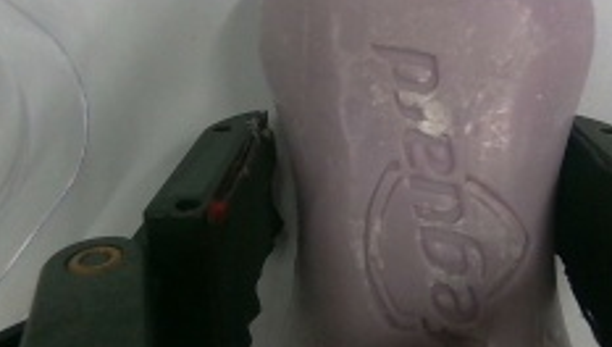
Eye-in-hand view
The photo places the pale purple soap bar located at column 429, row 219 at a depth of 6.8 centimeters.
The extra depth of the surface at column 119, row 159 over the surface at column 524, row 198 is 4.2 centimeters.
Measured point to point, the pale purple soap bar located at column 429, row 219 and the surface at column 340, row 132 are 1.5 centimeters apart.
The actual distance between the surface at column 119, row 159 and the surface at column 355, row 298 is close to 6.1 centimeters.
The camera is separated from the surface at column 500, row 298 by 6.9 centimeters.
The surface at column 392, row 327 sits 7.0 centimeters from the camera.
